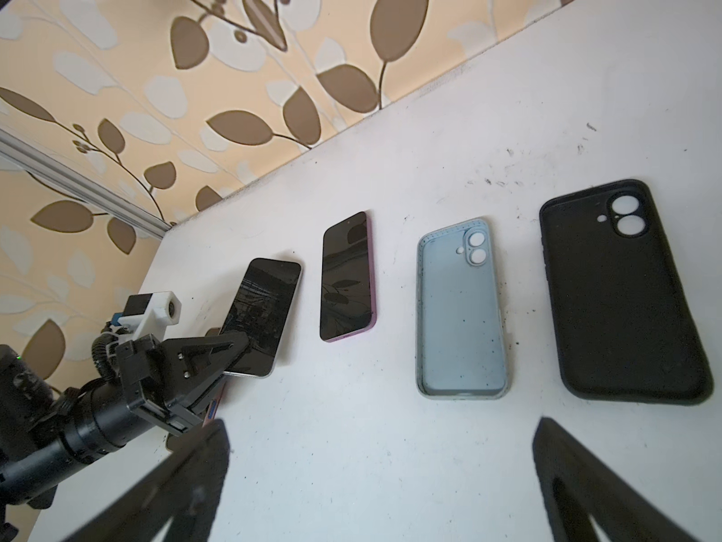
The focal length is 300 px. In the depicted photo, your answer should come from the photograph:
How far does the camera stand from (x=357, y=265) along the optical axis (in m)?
0.352

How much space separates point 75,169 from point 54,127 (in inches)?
4.38

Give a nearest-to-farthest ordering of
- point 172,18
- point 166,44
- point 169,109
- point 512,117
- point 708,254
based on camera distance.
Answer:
point 708,254 < point 512,117 < point 172,18 < point 166,44 < point 169,109

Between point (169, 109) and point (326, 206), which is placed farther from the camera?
point (169, 109)

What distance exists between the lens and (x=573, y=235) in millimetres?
233

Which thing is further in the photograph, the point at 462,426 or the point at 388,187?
the point at 388,187

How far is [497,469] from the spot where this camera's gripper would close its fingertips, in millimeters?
161

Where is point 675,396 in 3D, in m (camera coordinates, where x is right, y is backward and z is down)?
(0.182, -0.164, 0.068)

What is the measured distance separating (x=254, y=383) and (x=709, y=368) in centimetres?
40.1

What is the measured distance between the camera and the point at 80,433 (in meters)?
0.280

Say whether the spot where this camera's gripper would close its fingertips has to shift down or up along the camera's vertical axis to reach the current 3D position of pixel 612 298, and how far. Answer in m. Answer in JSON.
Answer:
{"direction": "up", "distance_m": 0.031}

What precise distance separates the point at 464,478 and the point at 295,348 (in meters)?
0.220

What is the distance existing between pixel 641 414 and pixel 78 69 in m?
0.814

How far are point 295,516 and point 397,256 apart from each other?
0.246 meters

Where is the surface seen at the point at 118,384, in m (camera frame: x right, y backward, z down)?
(-0.223, -0.300, 0.098)

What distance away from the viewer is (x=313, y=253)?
424 millimetres

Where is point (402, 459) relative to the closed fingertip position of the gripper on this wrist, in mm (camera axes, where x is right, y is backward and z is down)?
(29, -149, 92)

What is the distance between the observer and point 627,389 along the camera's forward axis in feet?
0.584

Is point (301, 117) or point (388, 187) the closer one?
point (388, 187)

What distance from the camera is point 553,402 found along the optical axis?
0.201 meters

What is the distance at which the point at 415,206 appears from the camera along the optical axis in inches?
13.84

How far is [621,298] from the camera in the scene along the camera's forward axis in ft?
0.649

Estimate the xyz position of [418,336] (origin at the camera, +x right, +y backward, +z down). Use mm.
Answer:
(54, -276, 56)

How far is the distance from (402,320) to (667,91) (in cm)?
29.7

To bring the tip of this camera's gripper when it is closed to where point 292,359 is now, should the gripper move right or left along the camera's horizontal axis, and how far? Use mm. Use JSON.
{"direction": "left", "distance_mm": 83}

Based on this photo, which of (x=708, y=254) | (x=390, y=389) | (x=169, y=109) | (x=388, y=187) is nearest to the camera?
(x=708, y=254)

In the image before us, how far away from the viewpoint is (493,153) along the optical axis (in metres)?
0.318
